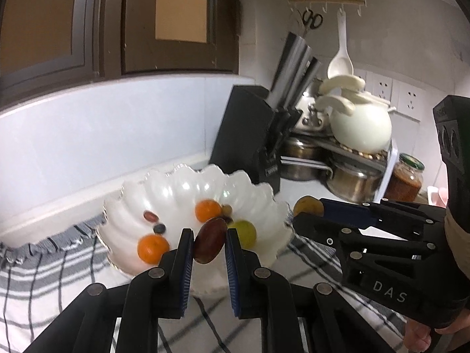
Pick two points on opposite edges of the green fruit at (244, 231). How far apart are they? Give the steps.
Real size: about 4.6 cm
Edge pixels: (236, 220), (254, 246)
Size in the image = sqrt((254 - 236)^2 + (246 - 220)^2) = 32 px
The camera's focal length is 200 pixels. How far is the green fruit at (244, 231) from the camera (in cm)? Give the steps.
Distance = focal length * real size / size in the image = 200 * 4.6 / 32 = 28.7 cm
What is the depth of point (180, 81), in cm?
39.1
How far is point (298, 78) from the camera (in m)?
0.28
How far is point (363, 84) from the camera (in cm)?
26.9
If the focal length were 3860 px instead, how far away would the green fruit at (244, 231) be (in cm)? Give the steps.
Distance = focal length * real size / size in the image = 3860 * 4.6 / 32 = 554.9 cm
